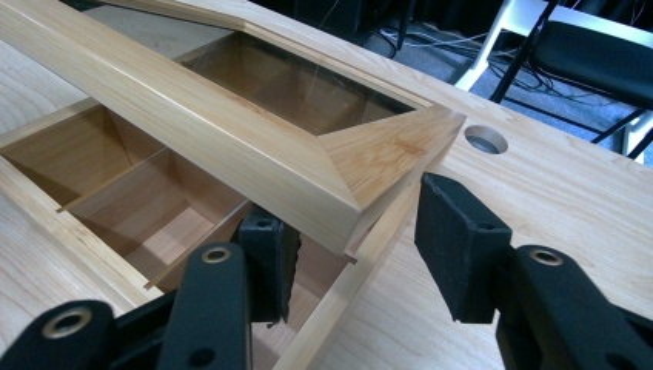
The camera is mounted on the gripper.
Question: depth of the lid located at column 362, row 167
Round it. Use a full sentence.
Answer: The lid located at column 362, row 167 is at a depth of 9 centimetres.

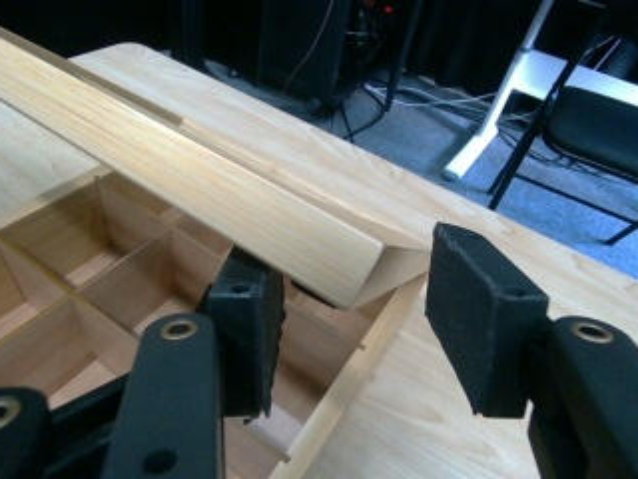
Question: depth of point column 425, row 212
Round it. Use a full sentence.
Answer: Point column 425, row 212 is at a depth of 44 centimetres.

